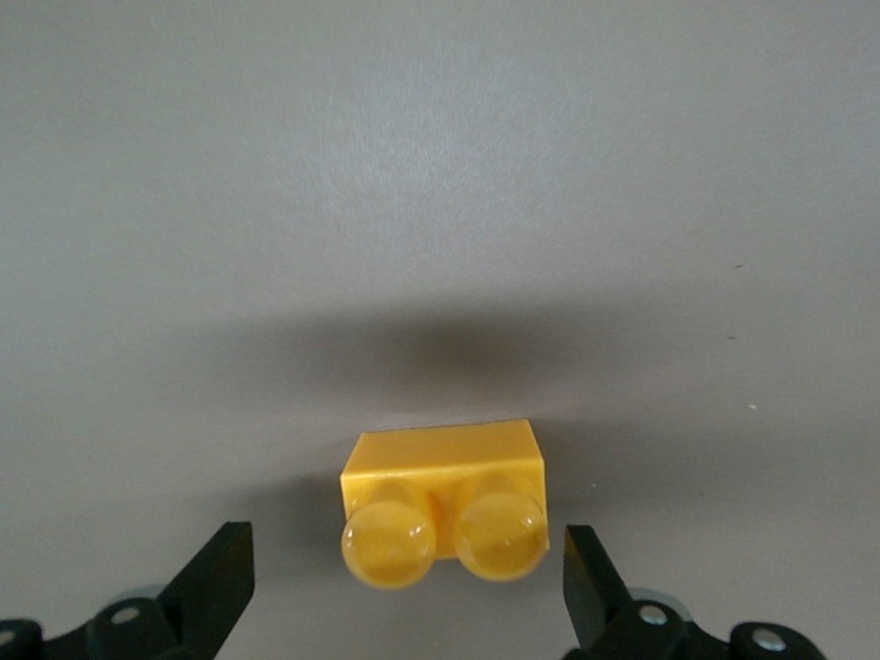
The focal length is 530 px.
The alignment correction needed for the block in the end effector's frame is 0.010 m right and 0.014 m up.
